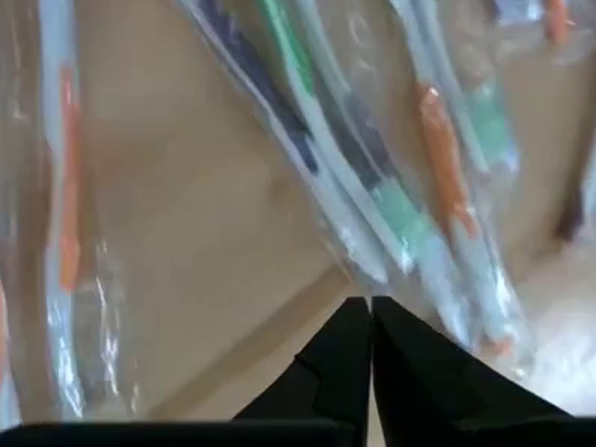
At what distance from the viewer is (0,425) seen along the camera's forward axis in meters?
0.141

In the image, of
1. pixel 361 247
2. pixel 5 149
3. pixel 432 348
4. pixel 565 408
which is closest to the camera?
pixel 432 348

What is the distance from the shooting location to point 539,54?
0.639ft

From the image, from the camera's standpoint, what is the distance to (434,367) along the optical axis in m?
0.070

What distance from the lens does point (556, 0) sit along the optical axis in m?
0.194

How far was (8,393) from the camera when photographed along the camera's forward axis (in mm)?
143

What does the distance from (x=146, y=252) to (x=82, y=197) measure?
2.4 centimetres

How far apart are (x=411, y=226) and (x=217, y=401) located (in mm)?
92

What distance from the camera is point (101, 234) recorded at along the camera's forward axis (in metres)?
0.147

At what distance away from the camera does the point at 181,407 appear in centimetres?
16.2

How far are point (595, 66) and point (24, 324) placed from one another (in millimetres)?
238

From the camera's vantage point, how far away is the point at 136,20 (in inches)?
5.55

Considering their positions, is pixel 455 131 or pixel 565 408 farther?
pixel 565 408

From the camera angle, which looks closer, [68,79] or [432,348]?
[432,348]

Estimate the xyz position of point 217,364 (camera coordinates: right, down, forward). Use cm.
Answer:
(-2.7, 4.7, 16.4)

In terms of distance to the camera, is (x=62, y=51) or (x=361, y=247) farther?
(x=361, y=247)

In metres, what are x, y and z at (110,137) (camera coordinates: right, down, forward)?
(-0.053, -0.024, 0.143)

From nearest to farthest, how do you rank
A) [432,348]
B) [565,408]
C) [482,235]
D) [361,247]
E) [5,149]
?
1. [432,348]
2. [5,149]
3. [361,247]
4. [482,235]
5. [565,408]

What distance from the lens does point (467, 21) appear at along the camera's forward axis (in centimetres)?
17.9

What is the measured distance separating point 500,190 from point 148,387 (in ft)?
0.495

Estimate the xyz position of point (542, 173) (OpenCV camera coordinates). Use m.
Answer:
(0.105, -0.021, 0.204)

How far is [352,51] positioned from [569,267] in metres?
0.143

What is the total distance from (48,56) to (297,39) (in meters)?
0.070
